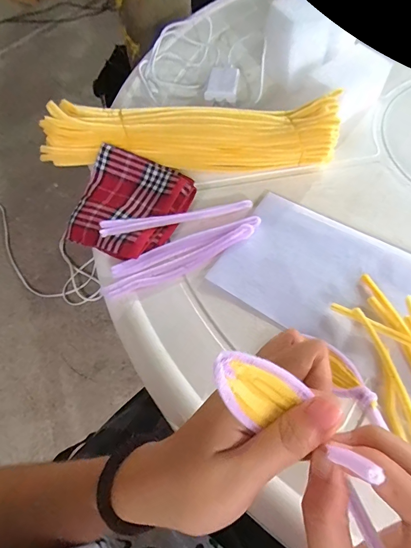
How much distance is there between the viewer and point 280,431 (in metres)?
0.168

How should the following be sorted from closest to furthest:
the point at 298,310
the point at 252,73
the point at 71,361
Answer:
the point at 298,310
the point at 252,73
the point at 71,361

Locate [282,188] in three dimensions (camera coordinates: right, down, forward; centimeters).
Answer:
(8.0, -8.9, 37.5)

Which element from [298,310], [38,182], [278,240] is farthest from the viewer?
[38,182]

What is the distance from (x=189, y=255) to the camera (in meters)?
0.337

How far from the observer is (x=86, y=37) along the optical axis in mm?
1631

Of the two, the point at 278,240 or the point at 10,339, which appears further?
the point at 10,339

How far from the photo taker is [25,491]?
270mm

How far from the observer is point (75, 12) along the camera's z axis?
68.47 inches

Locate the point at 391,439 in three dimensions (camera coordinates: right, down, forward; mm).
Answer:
(85, 75, 164)

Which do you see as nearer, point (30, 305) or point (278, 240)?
point (278, 240)

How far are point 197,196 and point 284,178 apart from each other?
3.71 inches

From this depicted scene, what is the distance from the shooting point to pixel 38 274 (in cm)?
118.8

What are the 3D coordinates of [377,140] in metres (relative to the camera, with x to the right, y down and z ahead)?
(0.192, -0.148, 0.402)

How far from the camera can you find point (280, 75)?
0.435 m

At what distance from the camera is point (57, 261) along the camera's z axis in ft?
3.934

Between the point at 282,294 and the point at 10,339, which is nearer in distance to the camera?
the point at 282,294

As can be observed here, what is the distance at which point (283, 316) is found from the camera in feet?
1.015

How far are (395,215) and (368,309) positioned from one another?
0.111m

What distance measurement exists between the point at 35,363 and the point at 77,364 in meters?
0.126

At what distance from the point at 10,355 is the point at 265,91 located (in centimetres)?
103.9

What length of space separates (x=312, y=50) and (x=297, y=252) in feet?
0.801

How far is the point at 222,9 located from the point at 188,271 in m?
0.413
